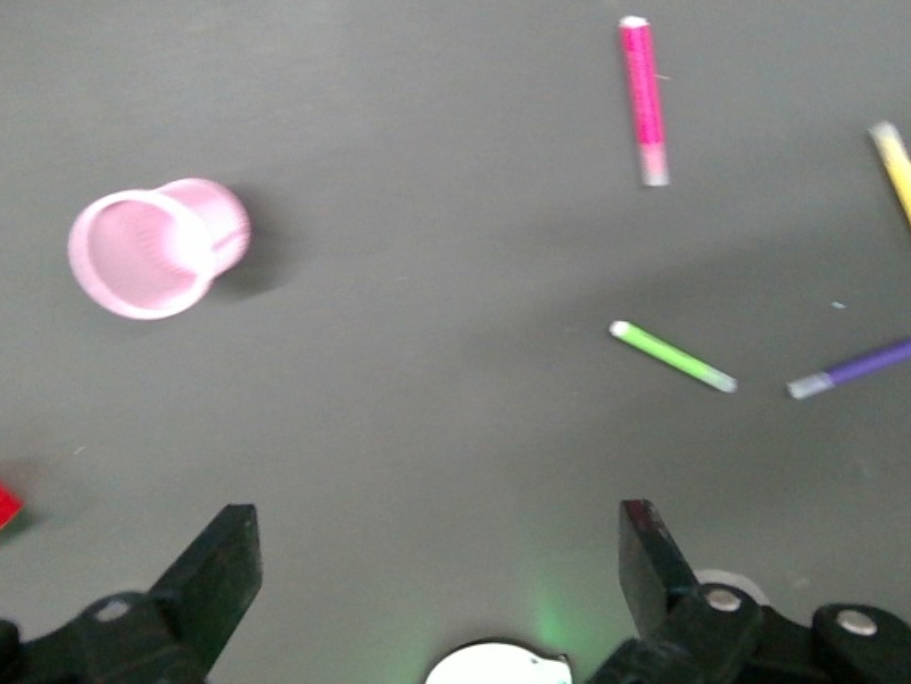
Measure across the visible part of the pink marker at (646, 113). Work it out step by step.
True span ≈ 13.5 cm
Edges: (633, 16), (657, 184)
Span in the image = √((657 - 633)² + (184 - 16)²) = 170 px
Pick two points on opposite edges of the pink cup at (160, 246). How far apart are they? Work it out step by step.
True span ≈ 8.6 cm
Edges: (149, 191), (174, 314)
Span in the image = √((174 - 149)² + (314 - 191)²) = 126 px
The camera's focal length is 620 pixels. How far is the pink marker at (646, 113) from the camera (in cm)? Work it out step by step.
Depth = focal length · true span / span in the image = 620 · 13.5 / 170 = 49.2 cm
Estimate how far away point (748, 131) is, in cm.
52.0
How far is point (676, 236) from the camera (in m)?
0.545
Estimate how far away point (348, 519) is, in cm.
61.6
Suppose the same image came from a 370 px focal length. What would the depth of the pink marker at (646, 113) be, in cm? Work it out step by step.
Depth = focal length · true span / span in the image = 370 · 13.5 / 170 = 29.4 cm
